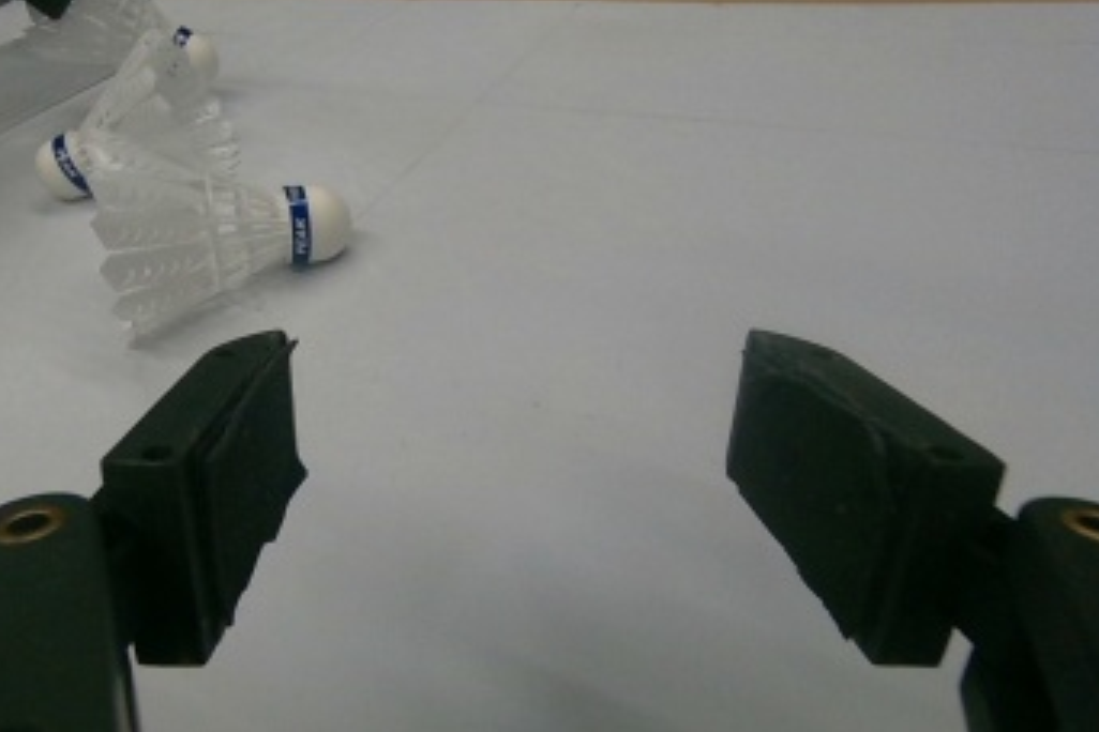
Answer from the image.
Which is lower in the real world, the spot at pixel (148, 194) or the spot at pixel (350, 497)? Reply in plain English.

It's the spot at pixel (350, 497).

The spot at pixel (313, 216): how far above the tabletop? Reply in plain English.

Its height is 2.1 cm.

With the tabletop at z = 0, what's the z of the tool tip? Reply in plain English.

The tips are 5.3 cm up.

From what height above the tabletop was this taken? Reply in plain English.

It's 13.4 cm up.

